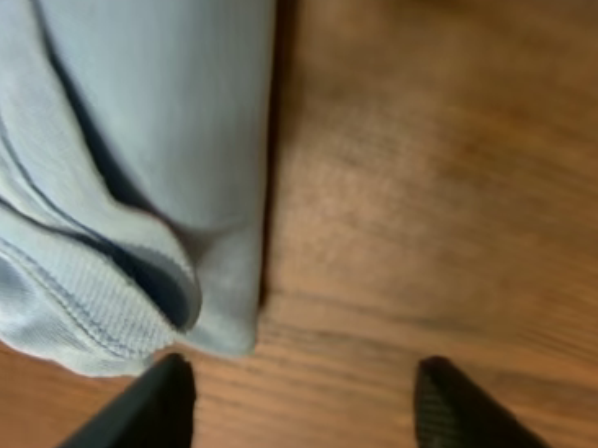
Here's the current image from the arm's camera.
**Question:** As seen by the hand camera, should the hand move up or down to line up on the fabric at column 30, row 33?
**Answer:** Up

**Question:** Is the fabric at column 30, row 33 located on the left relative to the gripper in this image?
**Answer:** Yes

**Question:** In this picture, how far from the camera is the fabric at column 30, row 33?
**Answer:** Approximately 9.2 centimetres

